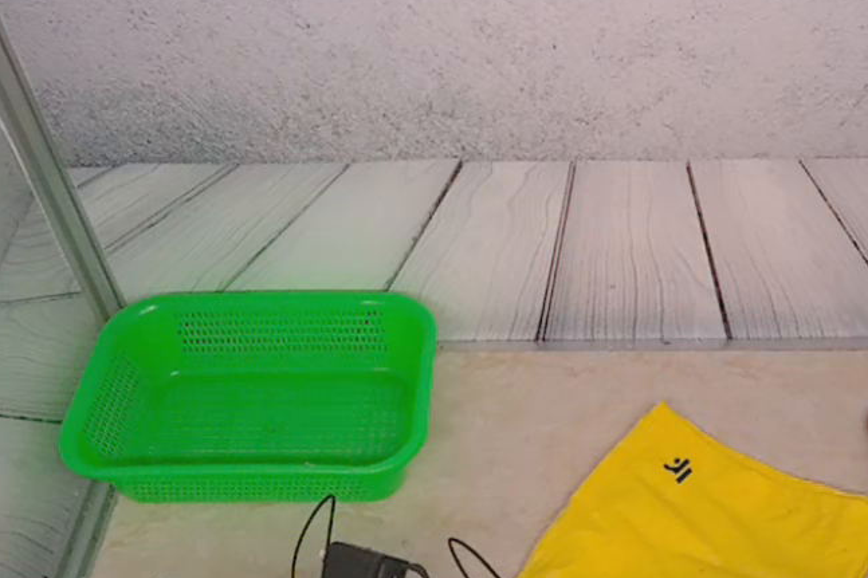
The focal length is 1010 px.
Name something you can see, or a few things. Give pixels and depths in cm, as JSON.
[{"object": "green plastic basket", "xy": [176, 397], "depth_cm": 118.0}]
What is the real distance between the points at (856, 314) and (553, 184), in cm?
41.8
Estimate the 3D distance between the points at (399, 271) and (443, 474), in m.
0.250
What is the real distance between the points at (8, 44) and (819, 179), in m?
0.824
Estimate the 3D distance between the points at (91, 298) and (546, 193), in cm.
54.3
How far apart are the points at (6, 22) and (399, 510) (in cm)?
60.1
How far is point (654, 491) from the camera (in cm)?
106.7
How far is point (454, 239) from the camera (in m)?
1.158
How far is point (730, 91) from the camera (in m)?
1.018
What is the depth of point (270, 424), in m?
1.150
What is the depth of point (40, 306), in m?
1.077
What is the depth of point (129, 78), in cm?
100.7
